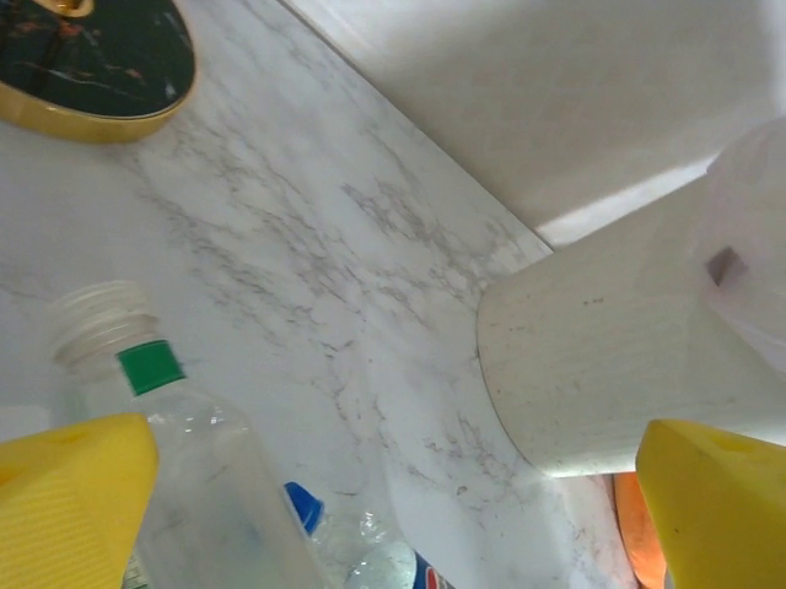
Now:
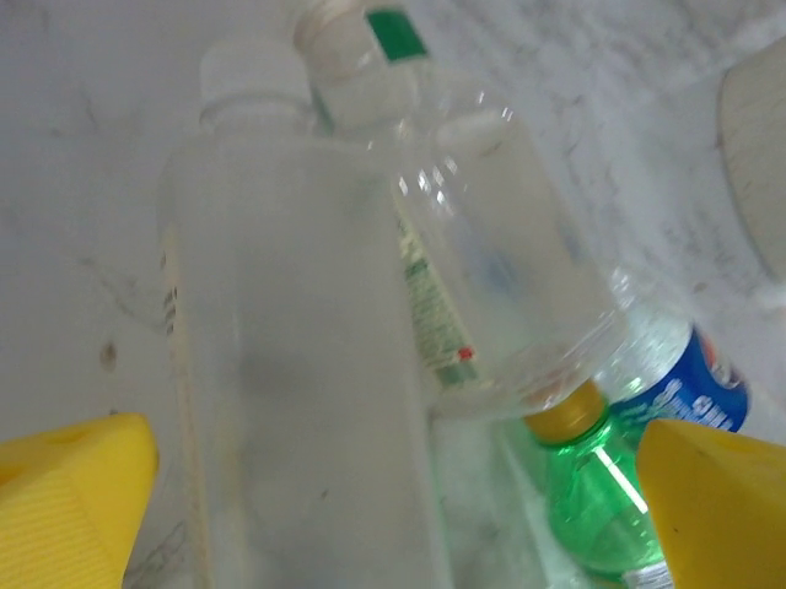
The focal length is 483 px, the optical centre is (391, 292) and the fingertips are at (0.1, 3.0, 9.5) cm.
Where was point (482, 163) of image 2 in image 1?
[210, 485]
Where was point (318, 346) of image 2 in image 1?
out of view
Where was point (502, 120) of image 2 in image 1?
[236, 436]
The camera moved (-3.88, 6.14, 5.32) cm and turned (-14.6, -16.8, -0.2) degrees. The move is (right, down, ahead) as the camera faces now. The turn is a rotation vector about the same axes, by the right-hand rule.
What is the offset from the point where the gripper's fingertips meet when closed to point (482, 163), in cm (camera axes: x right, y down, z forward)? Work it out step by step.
In image 1: (210, 485)
Lens distortion: small
Corrected for the turn = (210, 485) rotated by (14.6, 16.8, 0.2) degrees = (366, 345)
Parallax in y = 345 - 163 = 182 px
Pixels from centre = 345 - 292 = 53 px
Depth = (focal length · move down - pixels from centre · move ahead) / parallax = (483 · 6.14 - 53 · 5.32) / 182 = (2965.62 - 281.96) / 182 = 2683.66 / 182 = 14.7 cm
Right of the camera = (x - centre x) · depth / focal length = (482 - 391) · 14.7 / 483 = 2.8 cm
Down from the camera = (y - centre y) · depth / focal length = (163 - 292) · 14.7 / 483 = -3.9 cm
Offset = (right, down, depth) - fingertips = (2.8, -3.9, 14.7) - (0.1, 3.0, 9.5) = (2.7, -6.9, 5.2) cm
Is that point where the fingertips would close? no
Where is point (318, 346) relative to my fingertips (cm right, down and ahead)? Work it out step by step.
In image 1: out of view, so can't triangulate
Depth by eye ≈ 10.7 cm
Right of the camera = (x - centre x) · depth / focal length = (318 - 391) · 10.7 / 483 = -1.6 cm
Down from the camera = (y - centre y) · depth / focal length = (346 - 292) · 10.7 / 483 = 1.2 cm
Offset = (right, down, depth) - fingertips = (-1.6, 1.2, 10.7) - (0.1, 3.0, 9.5) = (-1.7, -1.8, 1.2) cm
Is that point where the fingertips would close? no
